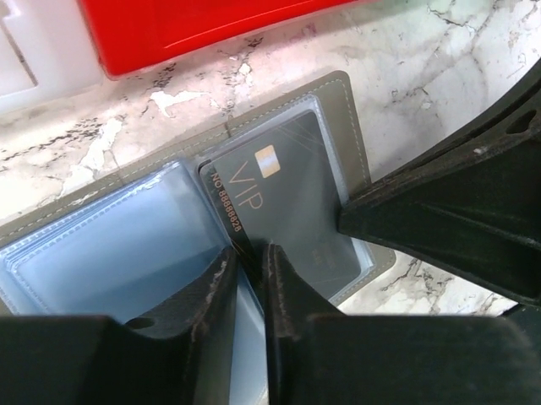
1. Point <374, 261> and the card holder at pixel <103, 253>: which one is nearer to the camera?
card holder at pixel <103, 253>
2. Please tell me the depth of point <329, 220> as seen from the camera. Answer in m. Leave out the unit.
0.169
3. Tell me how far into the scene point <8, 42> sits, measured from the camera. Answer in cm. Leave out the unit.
7.9
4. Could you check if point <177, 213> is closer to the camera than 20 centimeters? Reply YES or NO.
YES
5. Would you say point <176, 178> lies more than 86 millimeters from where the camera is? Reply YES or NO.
YES
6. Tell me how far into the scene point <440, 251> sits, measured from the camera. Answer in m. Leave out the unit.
0.144
